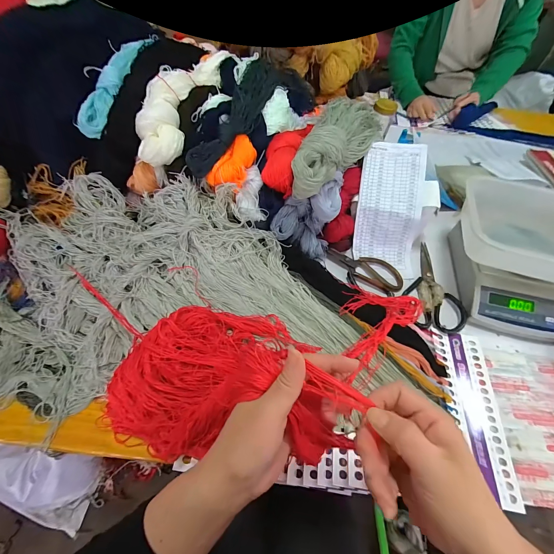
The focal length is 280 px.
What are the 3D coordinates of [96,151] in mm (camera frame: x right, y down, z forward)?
(-308, -214, 473)

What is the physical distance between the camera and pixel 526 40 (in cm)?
89.8

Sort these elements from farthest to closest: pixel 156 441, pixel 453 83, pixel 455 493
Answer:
pixel 453 83
pixel 156 441
pixel 455 493

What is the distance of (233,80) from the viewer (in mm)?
507

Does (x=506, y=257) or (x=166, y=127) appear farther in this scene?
(x=506, y=257)

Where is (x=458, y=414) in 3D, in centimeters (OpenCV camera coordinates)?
(26.9, 20.3, 41.1)

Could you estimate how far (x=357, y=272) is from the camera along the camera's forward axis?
56.5 centimetres

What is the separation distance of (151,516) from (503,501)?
0.427 metres

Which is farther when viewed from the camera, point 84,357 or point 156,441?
point 84,357

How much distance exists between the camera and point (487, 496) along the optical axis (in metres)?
0.185

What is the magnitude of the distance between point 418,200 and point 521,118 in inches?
36.18

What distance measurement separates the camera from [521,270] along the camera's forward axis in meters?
0.497

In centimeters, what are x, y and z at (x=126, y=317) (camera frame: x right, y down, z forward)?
(-23.3, 6.3, 42.8)

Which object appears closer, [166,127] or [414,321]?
[166,127]

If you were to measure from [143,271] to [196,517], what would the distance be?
0.343 meters

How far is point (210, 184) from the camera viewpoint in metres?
0.482

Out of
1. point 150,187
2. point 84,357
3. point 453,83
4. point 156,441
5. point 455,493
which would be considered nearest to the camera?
point 455,493

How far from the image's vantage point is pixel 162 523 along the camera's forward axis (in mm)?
211

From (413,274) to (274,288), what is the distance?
0.307 metres

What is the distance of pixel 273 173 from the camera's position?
0.470 m

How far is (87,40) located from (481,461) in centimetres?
97.3

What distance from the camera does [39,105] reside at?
43.6cm
